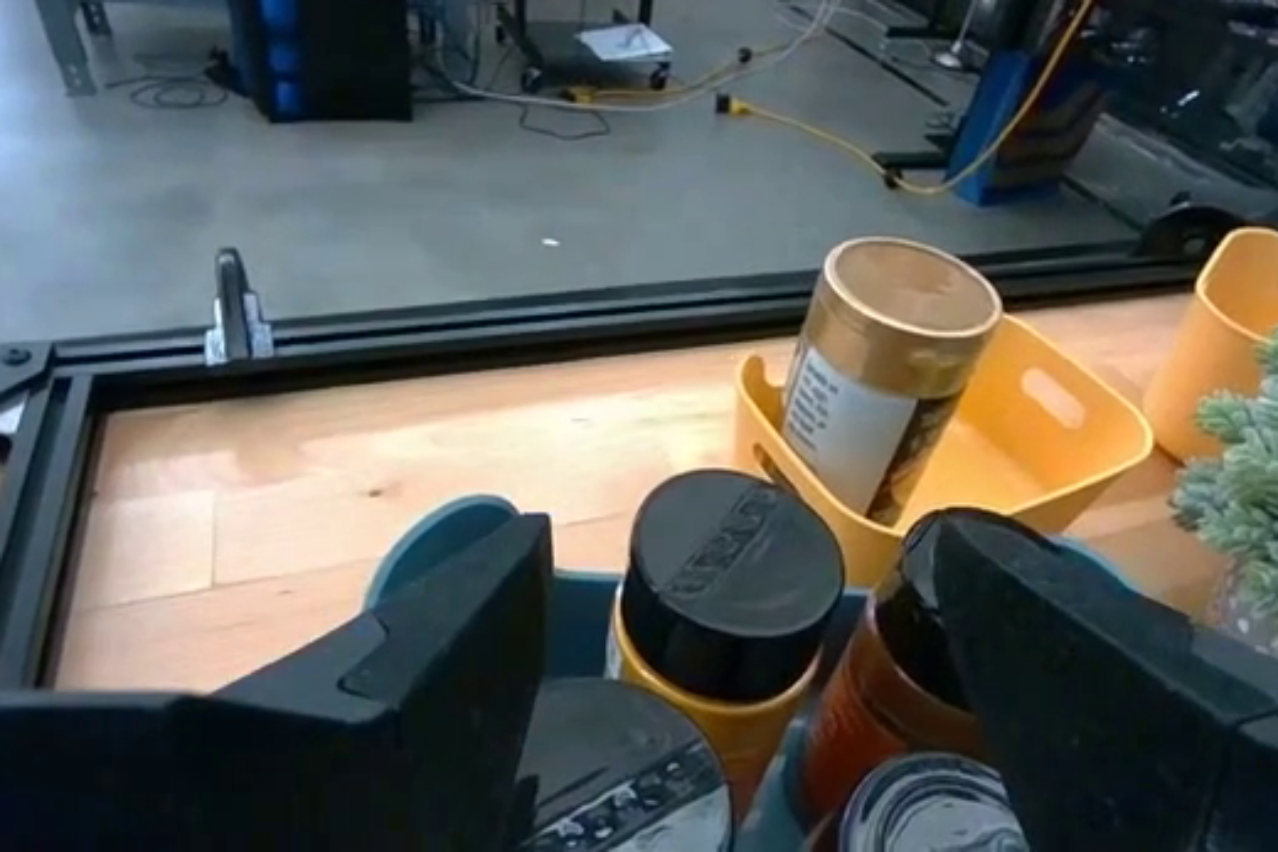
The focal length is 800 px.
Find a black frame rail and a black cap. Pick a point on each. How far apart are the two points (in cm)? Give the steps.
Black frame rail: pixel (107, 375), depth ~ 31.5 cm
Black cap: pixel (735, 557), depth ~ 16.4 cm
Difference across the image ~ 23.9 cm
Depth difference = 31.5 - 16.4 = 15.1 cm
Distance = sqrt(difference across the image**2 + depth difference**2) = sqrt(23.9**2 + 15.1**2) = 28.3 cm
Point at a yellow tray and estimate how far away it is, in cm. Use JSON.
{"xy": [1047, 434], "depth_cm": 35.4}
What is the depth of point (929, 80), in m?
3.826
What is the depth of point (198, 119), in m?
2.490
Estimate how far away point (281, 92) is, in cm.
246.2
